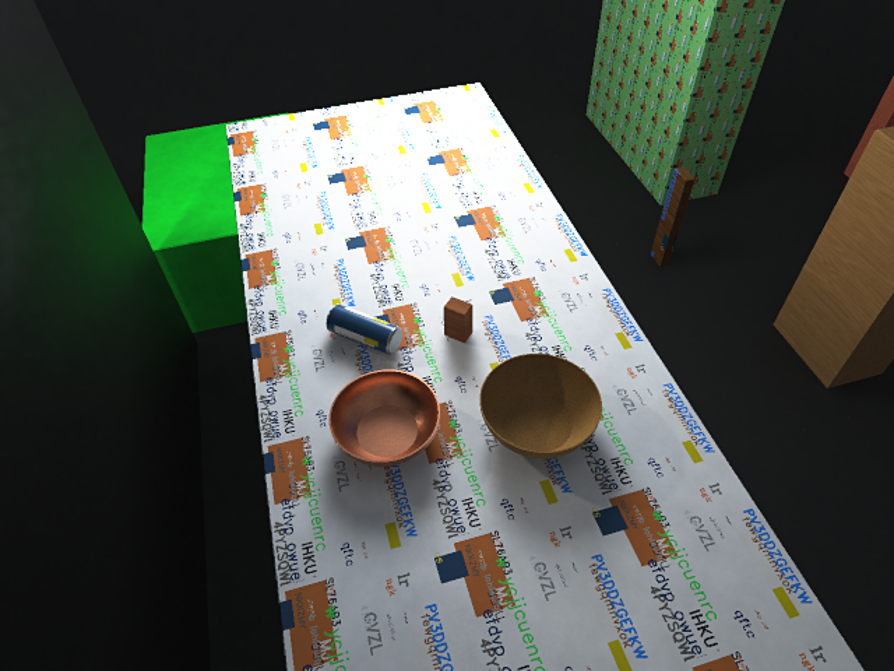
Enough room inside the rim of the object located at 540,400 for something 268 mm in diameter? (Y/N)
N.
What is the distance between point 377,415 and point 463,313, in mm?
228
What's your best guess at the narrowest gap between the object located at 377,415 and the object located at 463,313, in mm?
139
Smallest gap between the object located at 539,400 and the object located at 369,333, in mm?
191
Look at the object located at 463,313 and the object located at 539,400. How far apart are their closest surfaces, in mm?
114
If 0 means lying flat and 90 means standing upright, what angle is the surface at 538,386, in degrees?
45
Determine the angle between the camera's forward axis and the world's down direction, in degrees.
41
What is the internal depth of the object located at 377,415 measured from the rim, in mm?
49
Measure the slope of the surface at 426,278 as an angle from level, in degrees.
0
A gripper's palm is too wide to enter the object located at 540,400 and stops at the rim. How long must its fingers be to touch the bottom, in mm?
63
